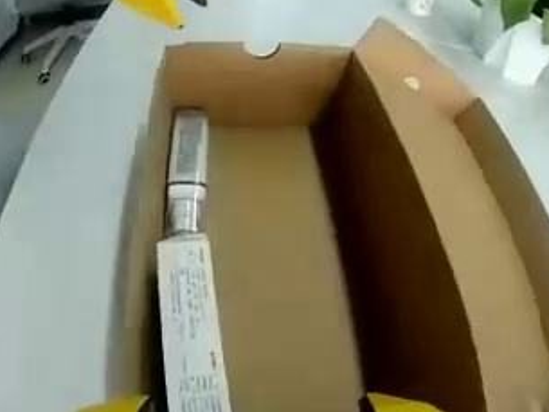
Would you say the silvery tube at 186,170 sits under 210 millimeters away from the camera?
no
Please tell me the depth of the shoe box at 306,277 as seen from the camera.
259 millimeters
Give me the direct distance from the point at 524,143 to the silvery tube at 186,170.
419 millimeters
Which object lies further away from the lens, the point at 227,236 or the point at 209,295?
the point at 227,236
How far off is the point at 382,22 from whoever took this picture?
282 millimeters
